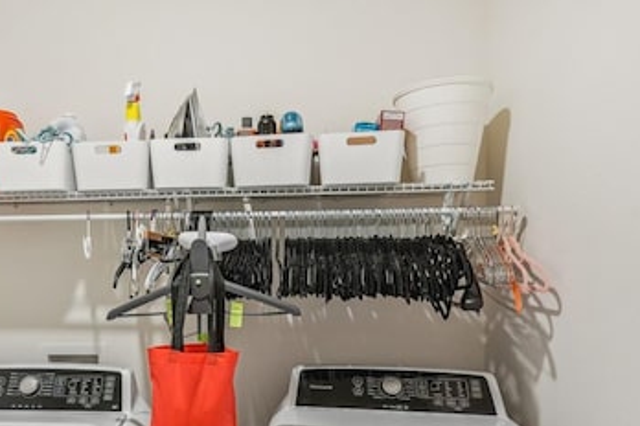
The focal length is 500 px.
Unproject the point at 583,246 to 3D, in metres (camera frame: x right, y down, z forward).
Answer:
(0.59, 0.09, 1.31)

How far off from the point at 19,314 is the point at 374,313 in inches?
51.7

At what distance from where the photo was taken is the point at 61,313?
169 cm

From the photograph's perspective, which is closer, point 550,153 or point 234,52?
point 550,153

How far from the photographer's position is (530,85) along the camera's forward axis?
5.36 feet

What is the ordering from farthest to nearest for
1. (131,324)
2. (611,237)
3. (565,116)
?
1. (131,324)
2. (565,116)
3. (611,237)

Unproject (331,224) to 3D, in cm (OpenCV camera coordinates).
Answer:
(2, 5, 168)

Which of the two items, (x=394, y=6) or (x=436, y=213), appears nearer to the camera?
(x=436, y=213)

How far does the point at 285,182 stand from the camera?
147 cm

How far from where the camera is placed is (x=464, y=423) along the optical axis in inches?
56.2

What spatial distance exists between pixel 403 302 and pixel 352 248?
0.41 meters

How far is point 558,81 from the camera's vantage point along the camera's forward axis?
148 centimetres

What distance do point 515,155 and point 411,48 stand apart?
0.52 m

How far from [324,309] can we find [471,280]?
0.52m

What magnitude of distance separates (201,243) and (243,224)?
404 millimetres

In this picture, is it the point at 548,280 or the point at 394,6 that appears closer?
the point at 548,280

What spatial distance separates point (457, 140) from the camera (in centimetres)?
156

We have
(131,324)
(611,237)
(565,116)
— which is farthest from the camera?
(131,324)

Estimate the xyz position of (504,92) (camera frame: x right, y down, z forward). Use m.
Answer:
(0.56, -0.36, 1.80)

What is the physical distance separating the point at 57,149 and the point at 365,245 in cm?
96

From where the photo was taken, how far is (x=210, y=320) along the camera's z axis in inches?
45.7

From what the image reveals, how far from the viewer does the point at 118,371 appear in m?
1.52

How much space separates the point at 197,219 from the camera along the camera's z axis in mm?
1445
